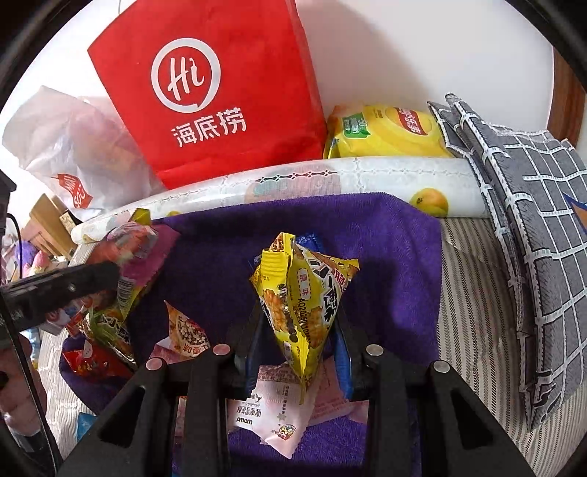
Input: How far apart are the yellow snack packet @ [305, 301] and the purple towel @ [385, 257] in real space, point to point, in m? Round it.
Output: 0.08 m.
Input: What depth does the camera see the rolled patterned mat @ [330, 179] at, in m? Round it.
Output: 0.18 m.
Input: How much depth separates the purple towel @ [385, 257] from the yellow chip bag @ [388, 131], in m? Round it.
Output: 0.06 m.
